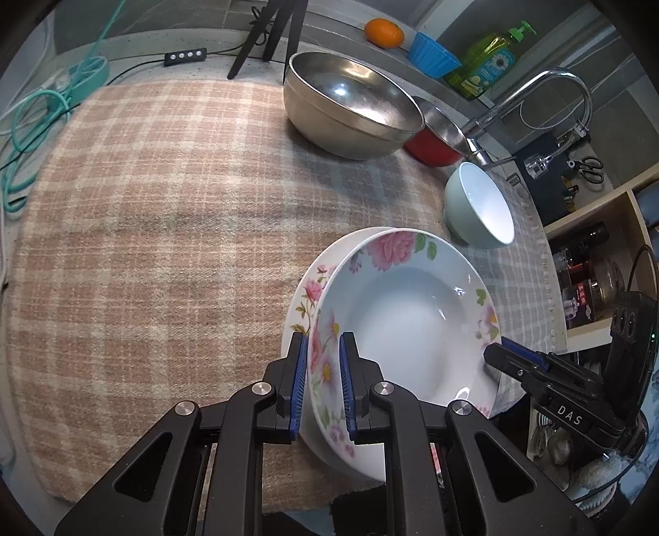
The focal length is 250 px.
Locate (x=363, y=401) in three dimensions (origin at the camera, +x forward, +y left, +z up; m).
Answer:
(0.073, -0.012, -0.041)

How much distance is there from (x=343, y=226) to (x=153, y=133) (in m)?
0.199

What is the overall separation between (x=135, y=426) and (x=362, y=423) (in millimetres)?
151

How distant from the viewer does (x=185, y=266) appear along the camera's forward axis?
154mm

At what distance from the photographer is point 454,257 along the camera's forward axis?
185mm

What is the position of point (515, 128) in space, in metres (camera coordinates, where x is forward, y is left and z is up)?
(0.516, -0.582, 0.444)

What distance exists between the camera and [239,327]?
158mm

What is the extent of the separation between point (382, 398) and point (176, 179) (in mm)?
199

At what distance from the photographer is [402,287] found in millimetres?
181

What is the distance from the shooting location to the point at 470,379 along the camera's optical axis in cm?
17.8

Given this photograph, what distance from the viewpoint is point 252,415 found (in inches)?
2.51

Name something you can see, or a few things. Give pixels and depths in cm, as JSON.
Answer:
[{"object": "floral plate", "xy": [406, 326], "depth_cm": 18.1}, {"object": "cloth", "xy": [165, 231], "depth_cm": 15.3}]

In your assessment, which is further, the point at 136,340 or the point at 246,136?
the point at 246,136

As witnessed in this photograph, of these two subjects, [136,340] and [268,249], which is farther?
[268,249]

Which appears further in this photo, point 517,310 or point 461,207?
point 517,310

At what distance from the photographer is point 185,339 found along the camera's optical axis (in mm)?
141

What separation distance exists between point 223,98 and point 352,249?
0.740 ft

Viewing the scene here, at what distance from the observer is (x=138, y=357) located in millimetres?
124
